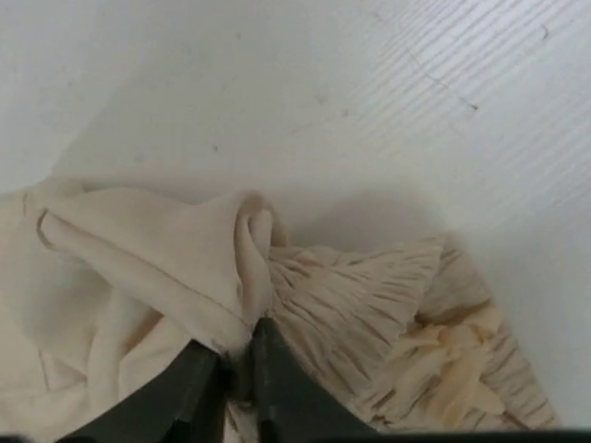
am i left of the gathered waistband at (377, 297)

Yes.

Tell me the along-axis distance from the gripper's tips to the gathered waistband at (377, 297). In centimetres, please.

4.9 cm.

